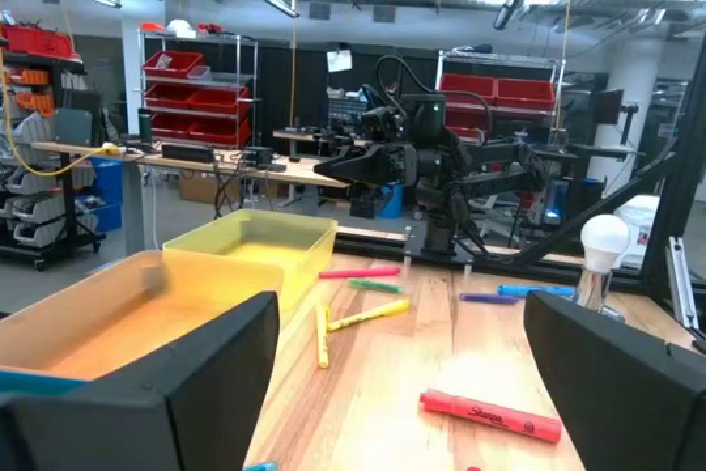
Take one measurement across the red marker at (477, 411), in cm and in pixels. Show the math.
Physical span ≈ 12.2 cm
Edges: (419, 397), (560, 432)
Span in pixels = √((560 − 419)² + (432 − 397)²) = 145 px
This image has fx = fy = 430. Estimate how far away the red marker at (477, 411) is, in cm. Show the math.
Depth = focal length × physical span ÷ span in pixels = 430 × 12.2 ÷ 145 = 36.2 cm
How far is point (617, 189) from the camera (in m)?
0.691
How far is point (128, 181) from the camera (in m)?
2.680
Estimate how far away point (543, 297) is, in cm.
10.0
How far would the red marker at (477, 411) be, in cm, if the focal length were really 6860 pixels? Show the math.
Depth = focal length × physical span ÷ span in pixels = 6860 × 12.2 ÷ 145 = 577.2 cm
